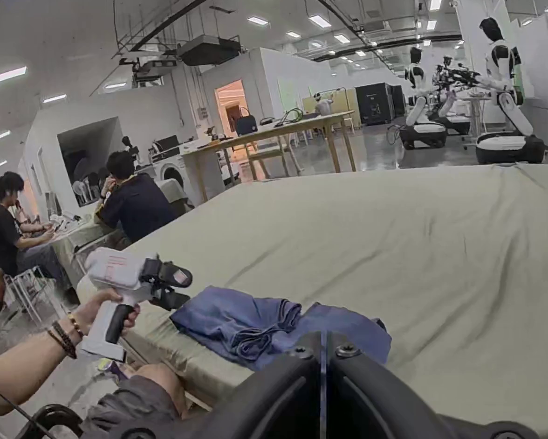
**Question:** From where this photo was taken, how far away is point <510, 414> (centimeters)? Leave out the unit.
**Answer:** 15.4

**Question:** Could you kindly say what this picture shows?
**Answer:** It shows a hand holding a gripper device next to a folded blue cloth on a sheet-covered surface, in a large room with people and robots in the background.

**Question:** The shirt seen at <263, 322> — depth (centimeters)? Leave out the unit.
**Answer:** 42.9

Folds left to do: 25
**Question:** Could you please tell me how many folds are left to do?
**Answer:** 25 folds

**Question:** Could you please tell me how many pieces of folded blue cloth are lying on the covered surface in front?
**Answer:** There is one piece of folded blue cloth on the surface.

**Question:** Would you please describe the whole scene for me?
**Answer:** A folded blue cloth lies on a large surface covered with a pale green sheet, and a hand beside it holds a white and black gripper device. Behind it is a big indoor workspace with people seated on the left, a wooden table in the middle and white and black robots on the right. Bright lights run along the ceiling.

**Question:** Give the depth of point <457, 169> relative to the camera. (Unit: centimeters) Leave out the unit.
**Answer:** 94.3

